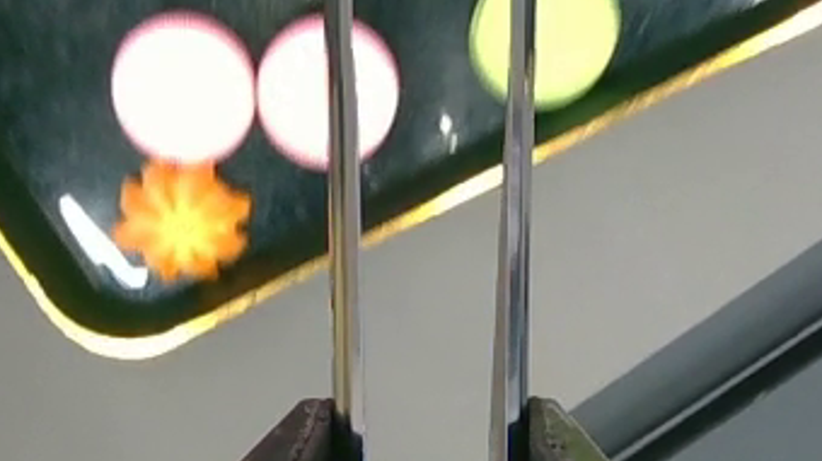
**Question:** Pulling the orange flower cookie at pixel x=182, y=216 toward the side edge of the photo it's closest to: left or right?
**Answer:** left

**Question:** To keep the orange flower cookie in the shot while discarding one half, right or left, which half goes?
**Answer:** right

